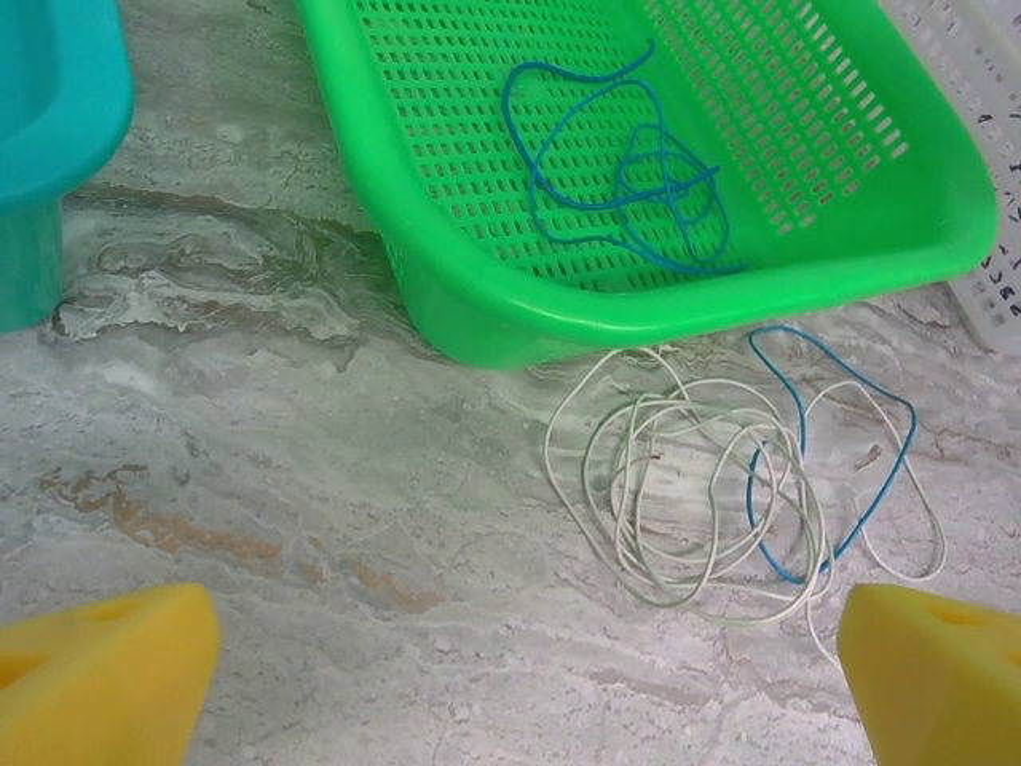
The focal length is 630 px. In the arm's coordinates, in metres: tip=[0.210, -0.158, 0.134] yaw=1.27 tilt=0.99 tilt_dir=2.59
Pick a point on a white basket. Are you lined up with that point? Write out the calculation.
White basket: pixel (965, 39)
Going straight down, the gripper lands at: (390, 673)
Offset right in the picture ≈ 0.250 m
Offset up in the picture ≈ 0.300 m
Picture right, in the arm's axes = (cos(yaw), sin(yaw)) = (cos(1.27), sin(1.27)) = (0.296, 0.955)
Picture up, in the arm's axes = (-sin(yaw), cos(yaw)) = (-0.955, 0.296)
Move = offset right * picture right + offset up * picture up = 0.250 * (0.296, 0.955) + 0.300 * (-0.955, 0.296) = (-0.212, 0.328) m
New position = tip + move = (0.210, -0.158) + (-0.212, 0.328) = (-0.002, 0.170) m
Distance to move = sqrt((-0.212)^2 + 0.328^2) = 0.391 m
Lined up (within 0.02 m)? 0.391 >= 0.02, so no
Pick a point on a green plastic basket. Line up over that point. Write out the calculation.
Green plastic basket: pixel (855, 187)
Going straight down, the gripper lands at: (390, 673)
Offset right in the picture ≈ 0.182 m
Offset up in the picture ≈ 0.204 m
Picture right, in the arm's axes = (cos(yaw), sin(yaw)) = (cos(1.27), sin(1.27)) = (0.296, 0.955)
Picture up, in the arm's axes = (-sin(yaw), cos(yaw)) = (-0.955, 0.296)
Move = offset right * picture right + offset up * picture up = 0.182 * (0.296, 0.955) + 0.204 * (-0.955, 0.296) = (-0.141, 0.234) m
New position = tip + move = (0.210, -0.158) + (-0.141, 0.234) = (0.069, 0.076) m
Distance to move = sqrt((-0.141)^2 + 0.234^2) = 0.273 m
Lined up to begin with (within 0.02 m)? 0.273 >= 0.02, so no
